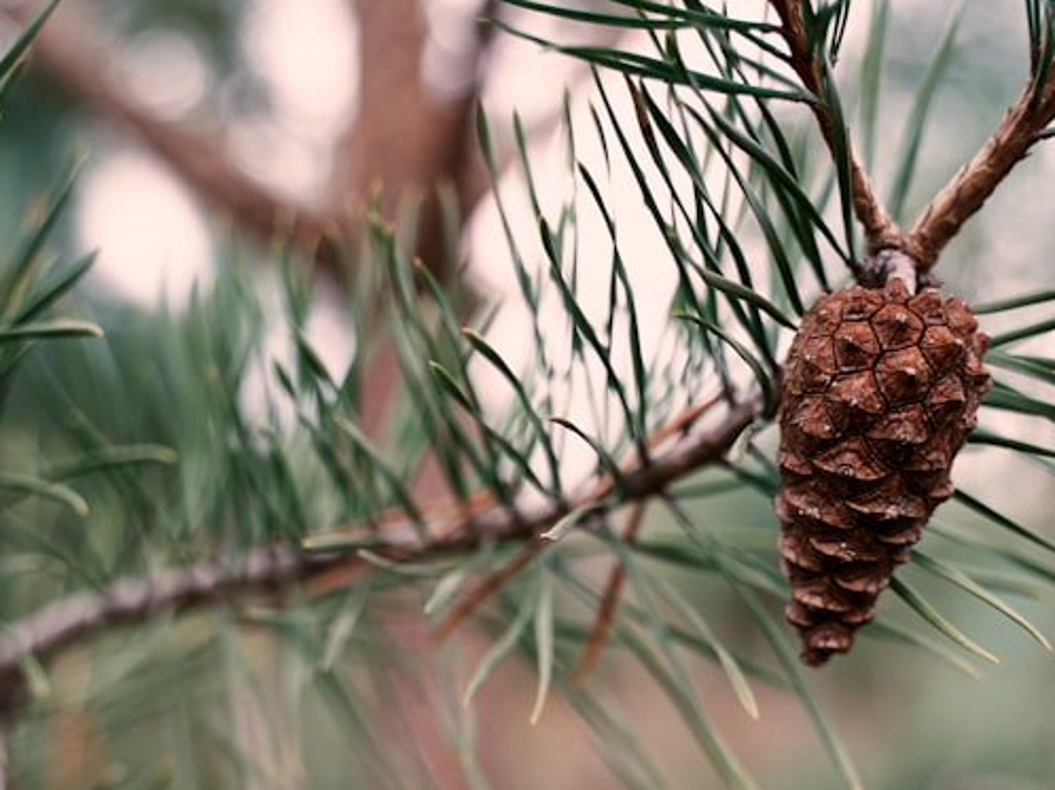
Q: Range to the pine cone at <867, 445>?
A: Approximately 19.2 cm.
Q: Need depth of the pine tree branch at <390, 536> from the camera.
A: Approximately 26.9 cm.
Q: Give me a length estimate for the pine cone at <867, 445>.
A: Approximately 4.4 cm.
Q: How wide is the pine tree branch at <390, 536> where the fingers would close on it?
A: Approximately 0.7 cm.
